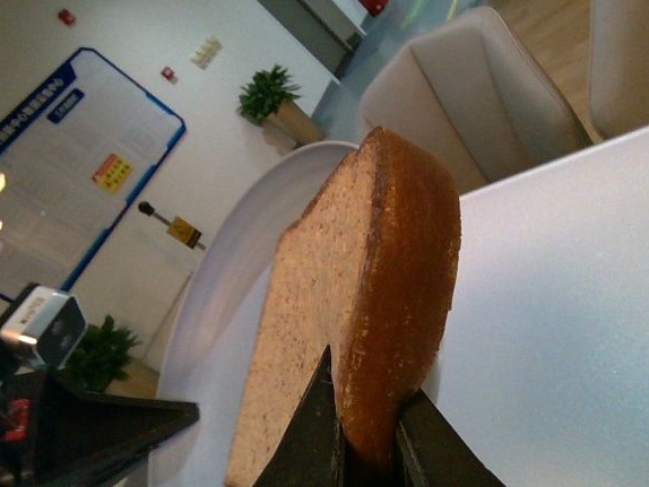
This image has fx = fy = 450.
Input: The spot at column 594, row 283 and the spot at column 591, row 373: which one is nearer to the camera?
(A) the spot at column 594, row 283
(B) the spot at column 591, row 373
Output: B
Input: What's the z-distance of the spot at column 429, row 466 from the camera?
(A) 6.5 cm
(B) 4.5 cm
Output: A
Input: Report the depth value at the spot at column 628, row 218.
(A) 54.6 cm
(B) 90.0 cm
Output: A
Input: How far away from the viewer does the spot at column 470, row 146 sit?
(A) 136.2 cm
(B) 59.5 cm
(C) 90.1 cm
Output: C
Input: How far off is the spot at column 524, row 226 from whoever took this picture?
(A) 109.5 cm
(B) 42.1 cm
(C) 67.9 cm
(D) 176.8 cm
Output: C
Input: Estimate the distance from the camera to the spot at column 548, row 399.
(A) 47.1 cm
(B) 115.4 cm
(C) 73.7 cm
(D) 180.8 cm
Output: A
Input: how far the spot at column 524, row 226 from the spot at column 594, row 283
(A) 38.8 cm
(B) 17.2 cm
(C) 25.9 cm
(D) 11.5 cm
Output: B
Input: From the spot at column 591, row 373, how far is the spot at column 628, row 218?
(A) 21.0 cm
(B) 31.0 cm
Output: A
